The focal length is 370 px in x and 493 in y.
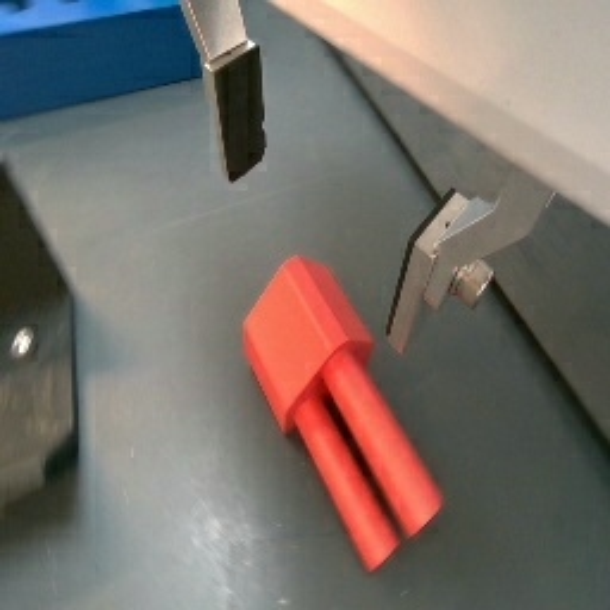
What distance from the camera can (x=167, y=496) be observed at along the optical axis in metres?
0.17

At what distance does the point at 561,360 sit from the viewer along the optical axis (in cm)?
20.3

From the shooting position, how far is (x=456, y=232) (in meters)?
0.10

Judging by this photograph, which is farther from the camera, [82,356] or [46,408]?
[82,356]

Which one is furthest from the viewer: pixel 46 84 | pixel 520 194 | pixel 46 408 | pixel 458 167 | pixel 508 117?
pixel 46 84

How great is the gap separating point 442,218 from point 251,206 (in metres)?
0.18

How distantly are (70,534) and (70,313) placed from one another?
9.3 cm

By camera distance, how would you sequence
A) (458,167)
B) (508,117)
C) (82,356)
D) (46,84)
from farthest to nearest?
(46,84), (458,167), (82,356), (508,117)

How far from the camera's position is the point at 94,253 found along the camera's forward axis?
244 millimetres

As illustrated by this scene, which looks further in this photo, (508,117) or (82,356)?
(82,356)

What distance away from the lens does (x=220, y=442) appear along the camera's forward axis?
0.618ft

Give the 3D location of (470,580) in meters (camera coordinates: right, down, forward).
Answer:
(0.076, 0.091, 0.162)

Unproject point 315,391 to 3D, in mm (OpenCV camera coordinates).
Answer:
(8, 31, 174)

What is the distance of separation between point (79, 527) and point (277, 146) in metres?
0.24

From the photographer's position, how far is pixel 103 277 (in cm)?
23.5

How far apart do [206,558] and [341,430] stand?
0.08m

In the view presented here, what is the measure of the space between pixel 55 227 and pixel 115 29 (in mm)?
140

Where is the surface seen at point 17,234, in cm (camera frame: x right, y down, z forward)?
(-14.4, -2.7, 18.9)

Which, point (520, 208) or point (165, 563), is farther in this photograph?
point (165, 563)

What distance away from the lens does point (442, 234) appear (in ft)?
0.36

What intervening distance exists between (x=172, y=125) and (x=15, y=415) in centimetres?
20.7

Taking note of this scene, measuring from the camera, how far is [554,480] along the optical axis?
0.18 m

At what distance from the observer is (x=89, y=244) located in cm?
24.9
